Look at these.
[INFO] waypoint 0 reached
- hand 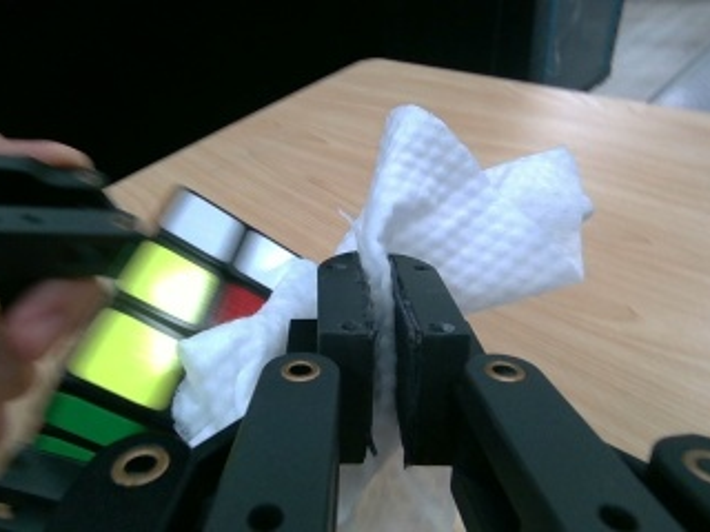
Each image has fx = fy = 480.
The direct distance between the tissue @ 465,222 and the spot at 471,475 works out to 6.8 centimetres.
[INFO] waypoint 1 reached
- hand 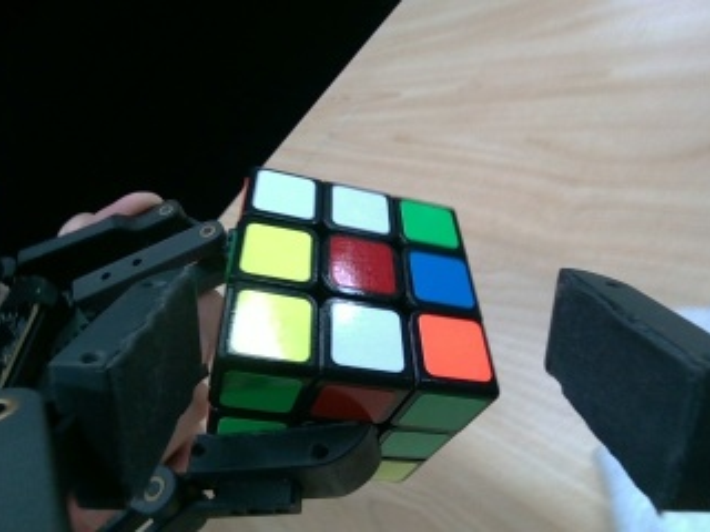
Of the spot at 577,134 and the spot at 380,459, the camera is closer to the spot at 380,459.
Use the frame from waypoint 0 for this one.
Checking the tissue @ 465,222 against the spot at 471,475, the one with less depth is the spot at 471,475.
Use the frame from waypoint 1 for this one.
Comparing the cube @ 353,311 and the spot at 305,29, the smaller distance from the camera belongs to the cube @ 353,311.
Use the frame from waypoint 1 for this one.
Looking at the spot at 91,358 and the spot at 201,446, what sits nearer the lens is the spot at 91,358.
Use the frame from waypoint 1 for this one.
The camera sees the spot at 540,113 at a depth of 31.3 centimetres.
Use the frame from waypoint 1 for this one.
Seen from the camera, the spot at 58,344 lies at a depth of 13.3 centimetres.
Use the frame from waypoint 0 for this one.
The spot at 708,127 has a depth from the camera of 38.1 centimetres.
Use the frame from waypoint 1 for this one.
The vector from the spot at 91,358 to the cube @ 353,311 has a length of 5.3 centimetres.
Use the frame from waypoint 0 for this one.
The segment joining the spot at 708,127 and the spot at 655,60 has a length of 202.2 centimetres.
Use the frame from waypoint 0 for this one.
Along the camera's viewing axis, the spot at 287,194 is 39.2 centimetres out.
